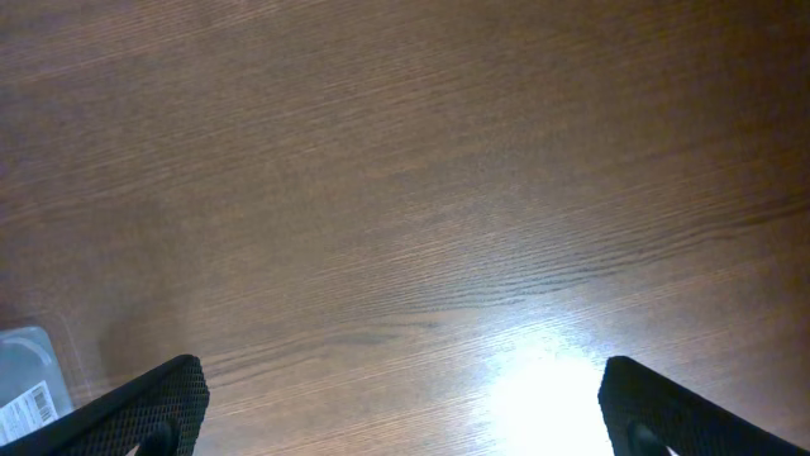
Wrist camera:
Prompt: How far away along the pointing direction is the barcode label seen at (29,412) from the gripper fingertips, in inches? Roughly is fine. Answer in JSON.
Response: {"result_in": 6}

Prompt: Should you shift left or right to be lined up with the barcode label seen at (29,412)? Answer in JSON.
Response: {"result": "left"}

